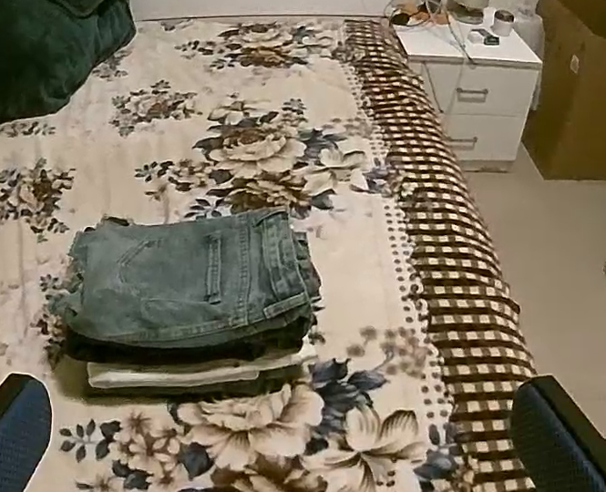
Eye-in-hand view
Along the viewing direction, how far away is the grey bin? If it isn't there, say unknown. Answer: unknown
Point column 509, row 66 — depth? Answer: Estimated at 1.550 meters.
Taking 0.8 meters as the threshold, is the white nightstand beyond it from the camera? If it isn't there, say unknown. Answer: yes
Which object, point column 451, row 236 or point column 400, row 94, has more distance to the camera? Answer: That would be point column 400, row 94.
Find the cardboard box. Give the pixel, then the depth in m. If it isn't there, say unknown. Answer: column 594, row 93, 1.584 meters
